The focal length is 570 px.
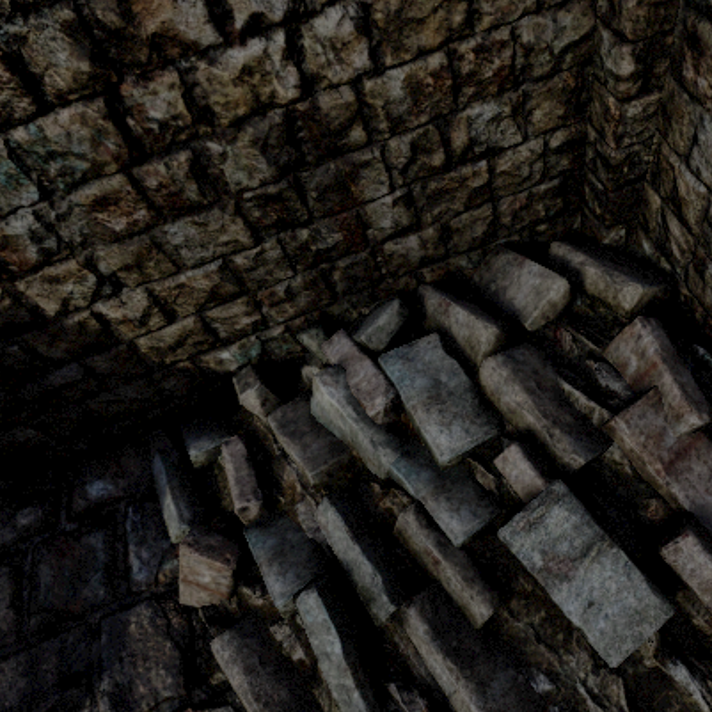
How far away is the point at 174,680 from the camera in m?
4.27

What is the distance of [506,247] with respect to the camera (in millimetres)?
4495

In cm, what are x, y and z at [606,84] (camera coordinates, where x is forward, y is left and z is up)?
(344, -161, 173)

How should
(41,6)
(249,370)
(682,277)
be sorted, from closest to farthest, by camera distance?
(41,6) → (682,277) → (249,370)

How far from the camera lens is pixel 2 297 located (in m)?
4.11

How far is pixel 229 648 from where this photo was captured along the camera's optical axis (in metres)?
3.95

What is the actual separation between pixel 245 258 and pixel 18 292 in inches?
56.6

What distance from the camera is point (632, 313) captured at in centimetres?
378

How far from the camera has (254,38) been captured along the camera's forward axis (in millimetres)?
3090

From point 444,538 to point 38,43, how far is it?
3276mm

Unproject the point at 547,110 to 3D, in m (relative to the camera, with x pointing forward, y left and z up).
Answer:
(3.72, -1.32, 1.66)

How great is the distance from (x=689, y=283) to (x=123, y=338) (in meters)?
4.20

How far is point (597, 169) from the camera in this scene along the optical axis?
3964 mm

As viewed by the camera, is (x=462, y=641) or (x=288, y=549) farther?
(x=288, y=549)

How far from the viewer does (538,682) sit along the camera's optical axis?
3.03 metres

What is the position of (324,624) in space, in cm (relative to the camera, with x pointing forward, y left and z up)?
(335, 16, -157)

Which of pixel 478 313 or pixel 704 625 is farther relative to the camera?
pixel 478 313

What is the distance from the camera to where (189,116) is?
3.35 m

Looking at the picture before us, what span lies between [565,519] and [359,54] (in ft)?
9.32

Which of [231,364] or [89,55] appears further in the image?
[231,364]

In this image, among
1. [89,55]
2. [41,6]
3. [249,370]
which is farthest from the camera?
[249,370]

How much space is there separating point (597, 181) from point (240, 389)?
3248mm

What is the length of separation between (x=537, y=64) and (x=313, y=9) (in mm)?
1412
